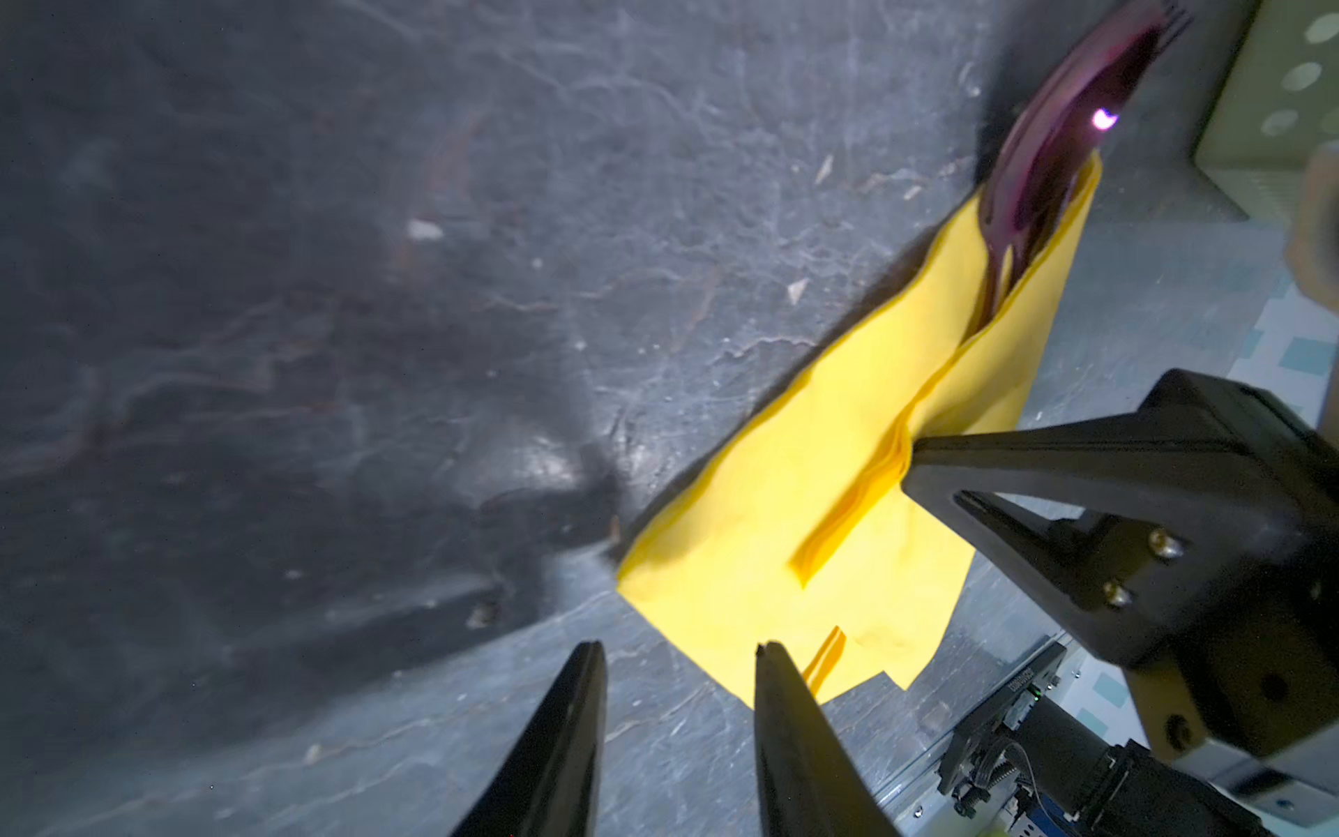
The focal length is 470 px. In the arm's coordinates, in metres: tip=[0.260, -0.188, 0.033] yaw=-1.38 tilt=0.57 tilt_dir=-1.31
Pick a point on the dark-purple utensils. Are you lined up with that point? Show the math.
Dark-purple utensils: pixel (1052, 146)
Spot straight below the gripper: (624, 600)
Error right in the picture ≈ 0.124 m
Error up in the picture ≈ 0.092 m
Picture right, in the arm's axes = (cos(yaw), sin(yaw)) = (cos(-1.38), sin(-1.38)) = (0.190, -0.982)
Picture up, in the arm's axes = (-sin(yaw), cos(yaw)) = (0.982, 0.190)
Move = error right × picture right + error up × picture up = 0.124 × (0.190, -0.982) + 0.092 × (0.982, 0.190) = (0.114, -0.104) m
Goal = tip + move = (0.260, -0.188) + (0.114, -0.104) = (0.374, -0.292) m
Length of the move = √(0.114² + (-0.104)²) = 0.154 m
Lined up (within 0.02 m)? 0.154 ≥ 0.02, so no
